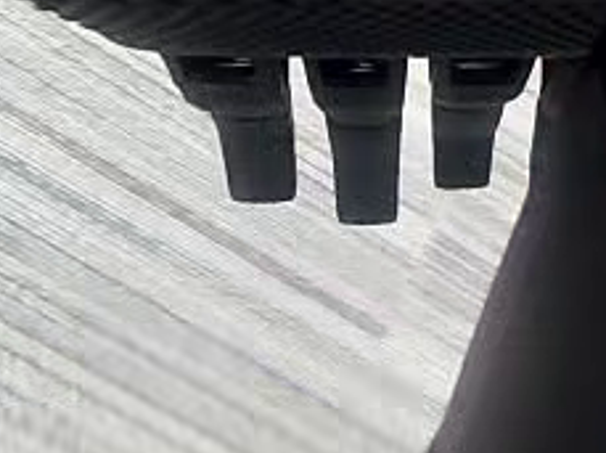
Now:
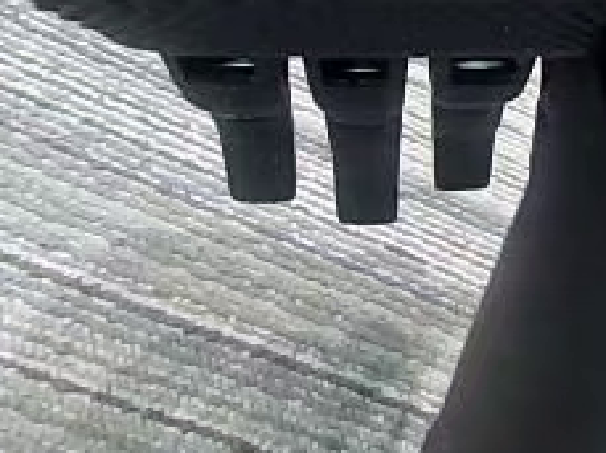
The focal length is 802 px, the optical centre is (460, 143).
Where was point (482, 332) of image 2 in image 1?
on the gripper
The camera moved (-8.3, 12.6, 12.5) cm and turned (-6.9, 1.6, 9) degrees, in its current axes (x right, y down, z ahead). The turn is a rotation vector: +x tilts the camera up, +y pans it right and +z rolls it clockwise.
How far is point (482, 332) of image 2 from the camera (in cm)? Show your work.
Same point in image 1: it moves with the camera, so can't triangulate
Depth ~ 9.1 cm
